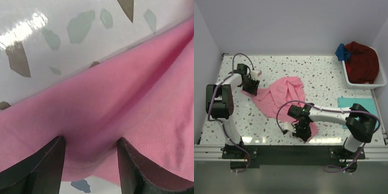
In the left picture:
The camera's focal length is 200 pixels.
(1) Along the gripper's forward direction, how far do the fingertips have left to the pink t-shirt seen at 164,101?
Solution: About 2.1 cm.
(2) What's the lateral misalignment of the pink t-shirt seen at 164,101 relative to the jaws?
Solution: Something like 5.5 cm to the right.
